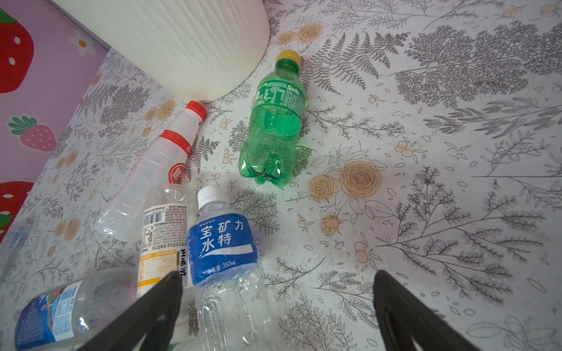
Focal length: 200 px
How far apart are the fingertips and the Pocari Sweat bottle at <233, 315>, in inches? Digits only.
3.5
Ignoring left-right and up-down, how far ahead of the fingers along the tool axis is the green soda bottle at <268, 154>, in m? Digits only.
0.126
